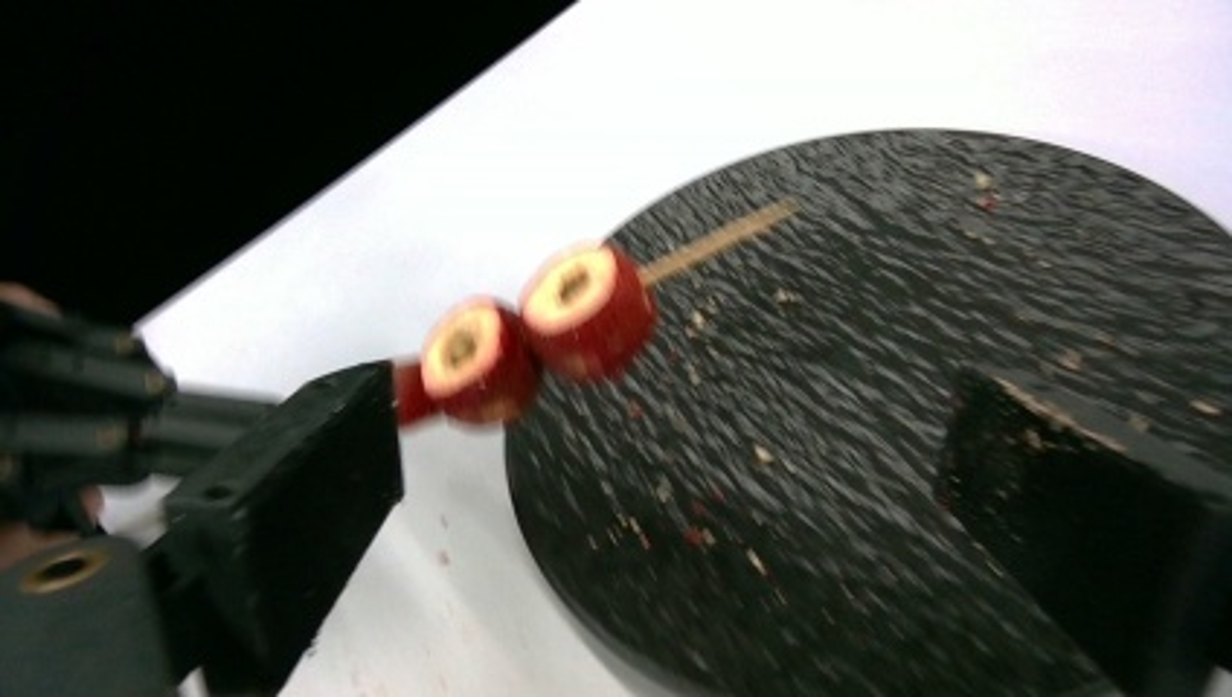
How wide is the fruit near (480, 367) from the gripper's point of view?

The span of the fruit near (480, 367) from edge to edge is 3.1 cm.

